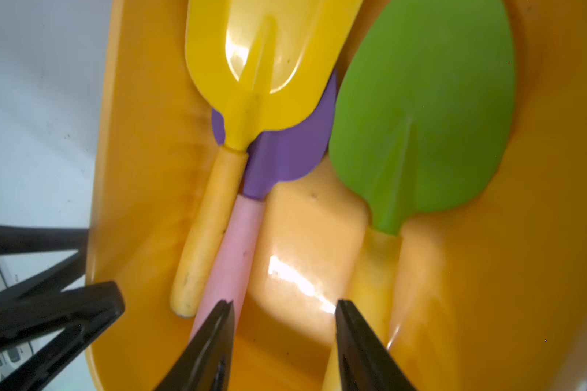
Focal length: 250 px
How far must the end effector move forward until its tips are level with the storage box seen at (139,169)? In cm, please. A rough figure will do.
5 cm
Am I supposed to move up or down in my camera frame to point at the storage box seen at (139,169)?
up
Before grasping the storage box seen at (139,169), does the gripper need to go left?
yes
